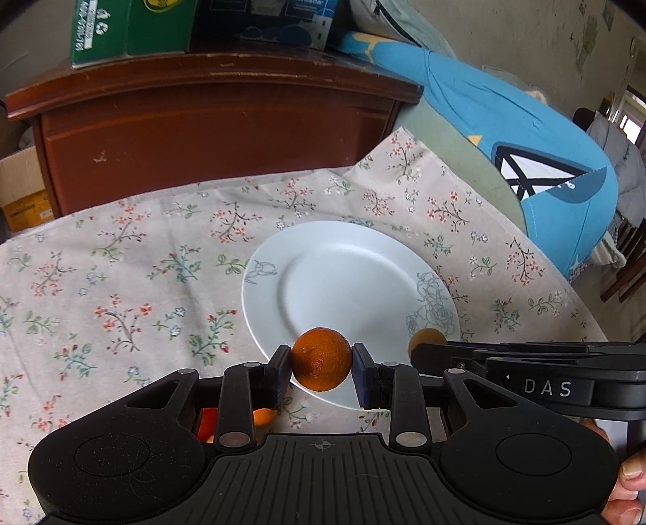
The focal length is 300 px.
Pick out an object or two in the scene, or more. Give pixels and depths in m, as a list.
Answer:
- floral cloth (121,283): 0.224 m
- blue cushion (525,141): 0.255 m
- orange (322,360): 0.135 m
- dark wooden cabinet (210,133): 0.279 m
- white plate (351,283): 0.287 m
- brown fruit (426,337): 0.181 m

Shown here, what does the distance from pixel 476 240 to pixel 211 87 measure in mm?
344

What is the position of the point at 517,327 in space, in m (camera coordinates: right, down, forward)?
(0.232, 0.058, 0.307)

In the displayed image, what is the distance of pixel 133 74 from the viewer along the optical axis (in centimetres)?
17.4

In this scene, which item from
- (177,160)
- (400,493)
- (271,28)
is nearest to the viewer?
(400,493)

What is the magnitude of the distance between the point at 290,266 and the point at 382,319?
0.097 metres

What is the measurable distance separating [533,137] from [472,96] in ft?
0.313

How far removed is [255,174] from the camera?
35.5 cm

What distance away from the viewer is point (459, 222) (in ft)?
1.146

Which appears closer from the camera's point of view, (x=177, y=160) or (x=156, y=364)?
(x=156, y=364)

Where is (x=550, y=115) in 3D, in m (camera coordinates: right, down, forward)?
(0.250, -0.181, 0.225)

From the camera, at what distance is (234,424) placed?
6.6 cm

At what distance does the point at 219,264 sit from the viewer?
0.268 meters

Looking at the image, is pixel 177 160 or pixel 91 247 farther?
pixel 177 160

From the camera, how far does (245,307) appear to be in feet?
0.746

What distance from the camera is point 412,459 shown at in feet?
0.177

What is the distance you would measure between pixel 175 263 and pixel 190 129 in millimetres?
140

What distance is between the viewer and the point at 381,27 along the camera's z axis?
35.7cm
